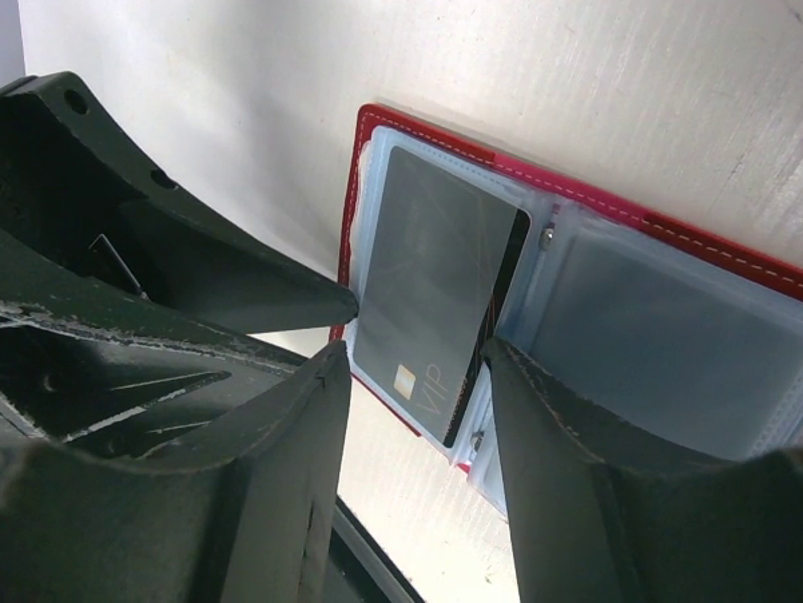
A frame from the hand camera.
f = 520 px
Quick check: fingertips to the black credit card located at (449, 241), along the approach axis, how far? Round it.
About 1 inch.
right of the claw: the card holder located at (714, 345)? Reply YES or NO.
YES.
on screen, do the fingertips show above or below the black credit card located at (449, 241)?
The fingertips appear below the black credit card located at (449, 241) in the shot.
